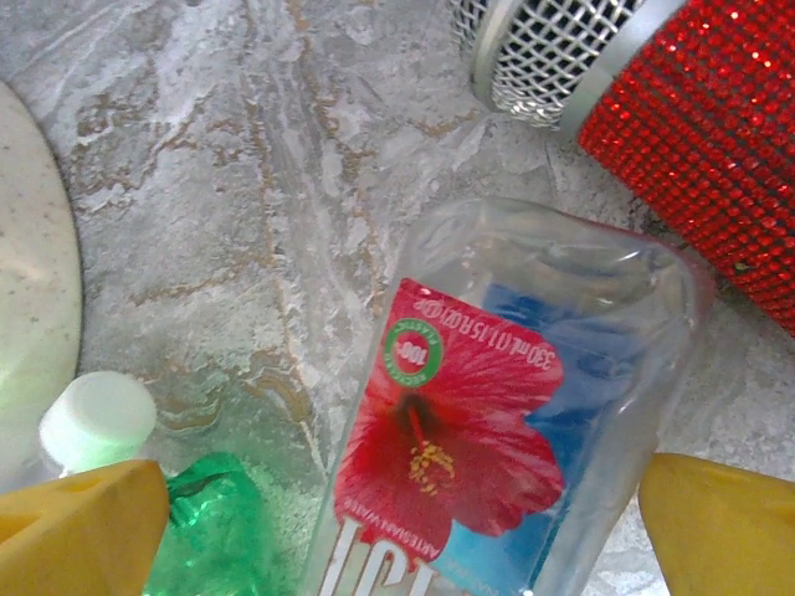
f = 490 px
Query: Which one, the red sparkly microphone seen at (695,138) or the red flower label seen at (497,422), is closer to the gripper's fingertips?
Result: The red flower label
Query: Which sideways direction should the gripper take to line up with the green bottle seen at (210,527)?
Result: Left
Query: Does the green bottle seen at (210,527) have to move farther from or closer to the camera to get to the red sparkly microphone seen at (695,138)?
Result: Closer
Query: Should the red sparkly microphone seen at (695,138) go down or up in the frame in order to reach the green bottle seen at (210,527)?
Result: Down
